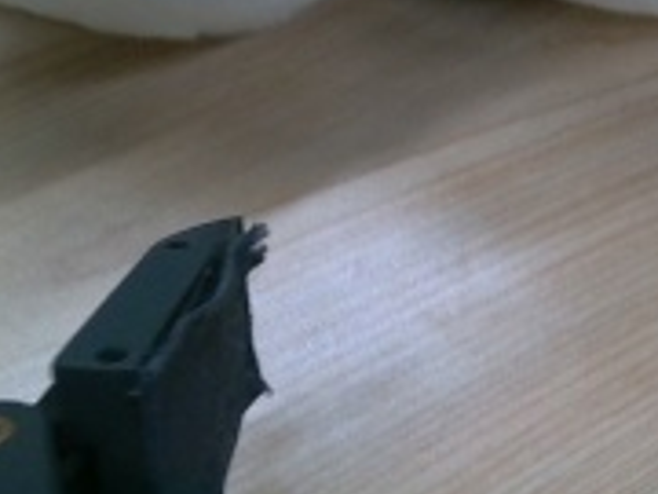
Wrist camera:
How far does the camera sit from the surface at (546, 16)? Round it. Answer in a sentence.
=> The picture puts the surface at (546, 16) at a depth of 18 centimetres.
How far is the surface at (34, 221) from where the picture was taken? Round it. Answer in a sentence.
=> The distance from the camera to the surface at (34, 221) is 16 centimetres.
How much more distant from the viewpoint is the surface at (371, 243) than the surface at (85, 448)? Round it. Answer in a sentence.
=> In this image, the surface at (371, 243) is behind the surface at (85, 448) by roughly 8 centimetres.
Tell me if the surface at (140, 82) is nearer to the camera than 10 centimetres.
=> nope
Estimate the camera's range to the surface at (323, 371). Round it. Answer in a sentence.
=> The distance from the camera to the surface at (323, 371) comes out to 15 centimetres.
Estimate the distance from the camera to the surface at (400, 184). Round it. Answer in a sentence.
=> In this image, the depth of the surface at (400, 184) is roughly 16 centimetres.
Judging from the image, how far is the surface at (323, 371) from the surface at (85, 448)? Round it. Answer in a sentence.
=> Taking depth into account, the surface at (323, 371) and the surface at (85, 448) are 8 centimetres apart.
